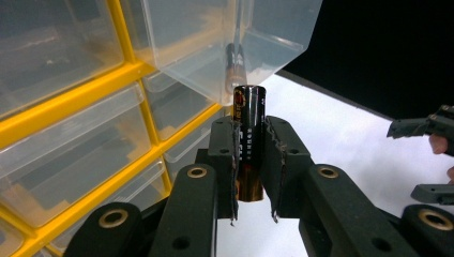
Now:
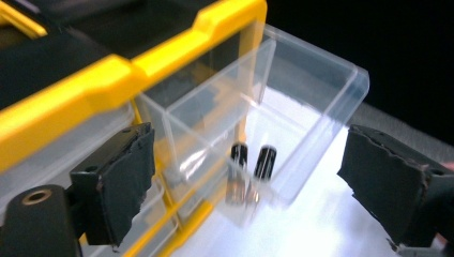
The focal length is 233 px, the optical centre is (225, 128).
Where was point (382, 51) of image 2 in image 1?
[383, 53]
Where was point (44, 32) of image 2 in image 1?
out of view
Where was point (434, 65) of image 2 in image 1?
[436, 63]
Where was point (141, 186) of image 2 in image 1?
on the gripper
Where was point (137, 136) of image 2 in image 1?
on the gripper
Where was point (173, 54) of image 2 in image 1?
out of view
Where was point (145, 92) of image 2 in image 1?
out of view
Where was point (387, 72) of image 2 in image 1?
[389, 74]
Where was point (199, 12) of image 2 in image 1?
out of view
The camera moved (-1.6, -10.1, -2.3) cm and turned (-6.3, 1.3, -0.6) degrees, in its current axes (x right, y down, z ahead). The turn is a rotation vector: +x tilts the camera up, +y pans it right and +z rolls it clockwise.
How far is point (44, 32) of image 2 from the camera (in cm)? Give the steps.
In image 1: out of view, so can't triangulate
Depth by eye ≈ 13.6 cm
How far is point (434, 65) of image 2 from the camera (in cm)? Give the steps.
In image 1: (436, 63)
Lens distortion: small
Corrected for the turn = (436, 63) rotated by (6.3, -1.3, 0.6) degrees = (435, 38)
Shift in y = 38 - 65 = -27 px
Pixels from centre = 38 - 128 = -90 px
Depth = (focal length * move down - pixels from centre * move ahead) / shift = (233 * (-10.1) - (-90) * (-2.3)) / (-27) = (-2353.3 - 207) / (-27) = -2560.3 / (-27) = 94.8 cm
